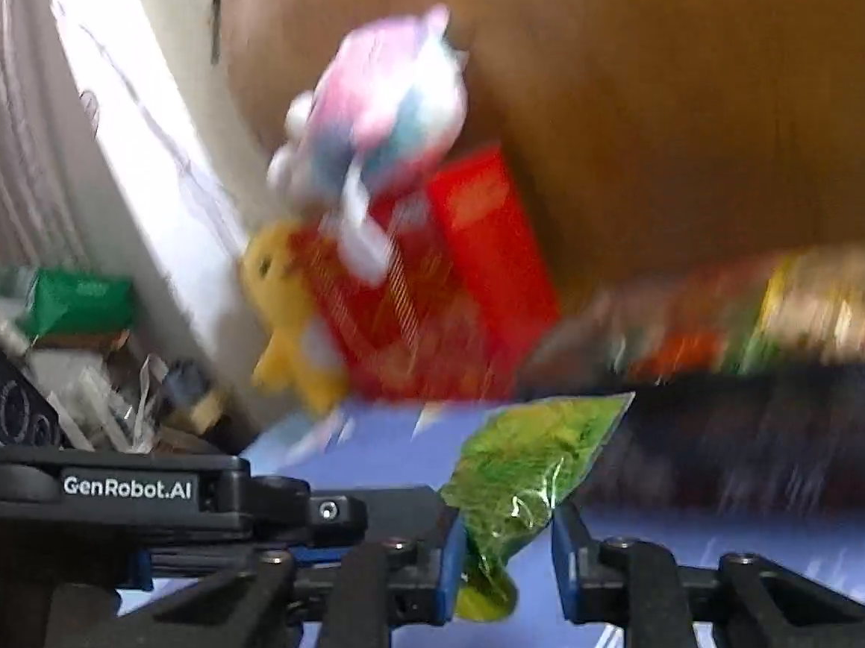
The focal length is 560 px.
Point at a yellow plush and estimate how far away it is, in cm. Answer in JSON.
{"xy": [298, 358], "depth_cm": 59.2}
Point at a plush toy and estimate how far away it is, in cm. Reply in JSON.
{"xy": [385, 112], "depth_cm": 35.9}
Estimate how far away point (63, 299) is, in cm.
62.7
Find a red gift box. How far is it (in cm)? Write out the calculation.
Pixel: (464, 304)
Opposite edges: (394, 196), (482, 399)
Span in the image = sqrt((482 - 394)^2 + (399 - 196)^2) = 221 px
True span: about 18.3 cm
Distance = focal length * true span / span in the image = 560 * 18.3 / 221 = 46.4 cm
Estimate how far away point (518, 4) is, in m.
0.377
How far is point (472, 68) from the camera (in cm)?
43.7
